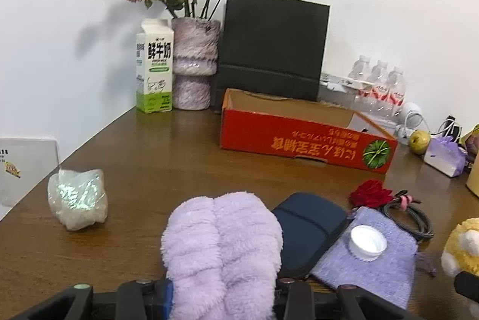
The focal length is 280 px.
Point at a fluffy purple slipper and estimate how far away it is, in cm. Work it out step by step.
Position in the image: (220, 246)
Edge pixels: (166, 267), (277, 270)
Span in pixels = sqrt((277 - 166)^2 + (270 - 267)^2) = 111 px
Physical span: about 4.7 cm
Distance = focal length * physical span / span in pixels = 280 * 4.7 / 111 = 11.9 cm
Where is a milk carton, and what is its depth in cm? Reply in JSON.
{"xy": [155, 39], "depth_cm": 56.7}
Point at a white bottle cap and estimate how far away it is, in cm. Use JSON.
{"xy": [368, 243], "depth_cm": 25.4}
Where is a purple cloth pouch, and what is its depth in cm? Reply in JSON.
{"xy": [387, 275], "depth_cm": 23.3}
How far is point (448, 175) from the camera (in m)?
0.53
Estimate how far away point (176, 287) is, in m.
0.11
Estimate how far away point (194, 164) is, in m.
0.42
